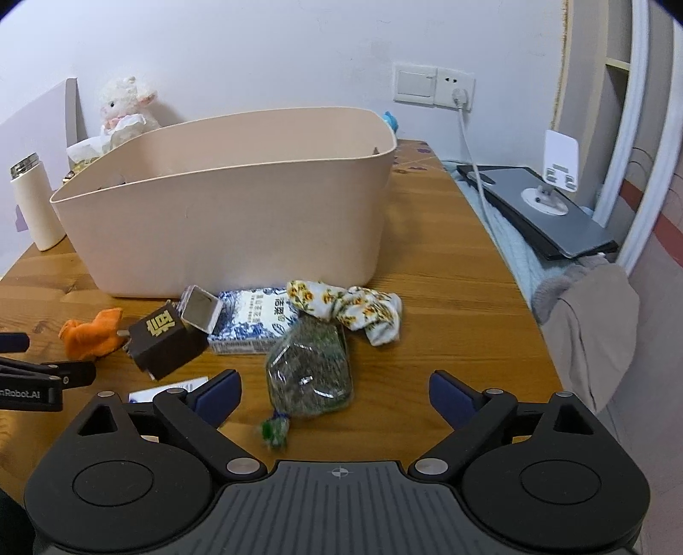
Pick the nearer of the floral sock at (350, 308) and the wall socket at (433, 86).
the floral sock

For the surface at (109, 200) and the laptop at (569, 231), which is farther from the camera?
the laptop at (569, 231)

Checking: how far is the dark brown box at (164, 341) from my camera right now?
19.2 centimetres

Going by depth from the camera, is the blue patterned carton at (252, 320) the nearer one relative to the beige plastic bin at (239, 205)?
no

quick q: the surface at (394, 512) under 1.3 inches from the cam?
no

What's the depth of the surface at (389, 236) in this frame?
33.2 centimetres

